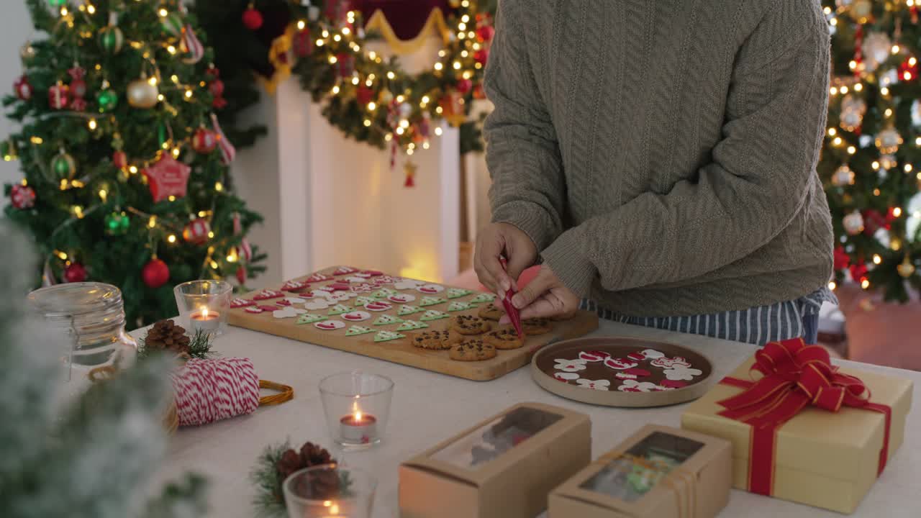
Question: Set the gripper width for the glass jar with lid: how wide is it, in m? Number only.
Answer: 0.11

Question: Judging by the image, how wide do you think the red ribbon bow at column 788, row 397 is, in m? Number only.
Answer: 0.14

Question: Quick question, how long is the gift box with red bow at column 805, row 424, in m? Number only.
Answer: 0.21

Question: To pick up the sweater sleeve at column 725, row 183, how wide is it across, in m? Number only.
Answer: 0.18

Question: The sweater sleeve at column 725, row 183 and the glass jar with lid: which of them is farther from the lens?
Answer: sweater sleeve

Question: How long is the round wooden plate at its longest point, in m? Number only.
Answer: 0.21

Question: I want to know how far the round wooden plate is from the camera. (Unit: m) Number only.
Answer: 1.57

